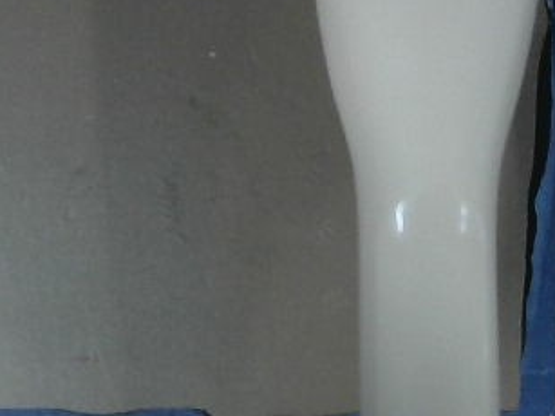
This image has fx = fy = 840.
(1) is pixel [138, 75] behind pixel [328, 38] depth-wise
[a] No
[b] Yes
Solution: b
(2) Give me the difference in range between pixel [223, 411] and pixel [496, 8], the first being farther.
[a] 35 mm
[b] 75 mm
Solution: b
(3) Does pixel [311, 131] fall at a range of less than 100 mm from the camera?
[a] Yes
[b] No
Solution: b
